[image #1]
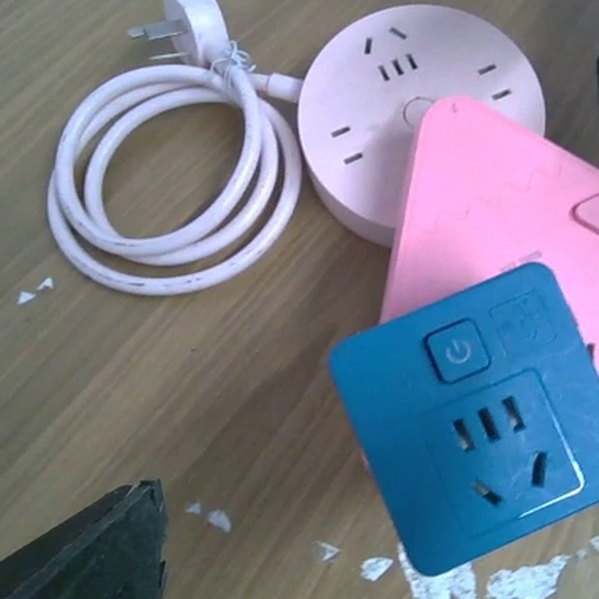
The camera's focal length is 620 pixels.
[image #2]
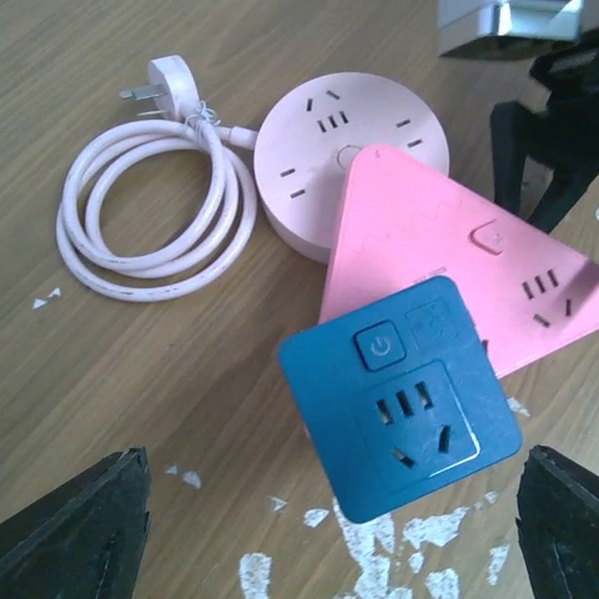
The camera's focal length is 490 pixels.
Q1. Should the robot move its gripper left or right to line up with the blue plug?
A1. Right

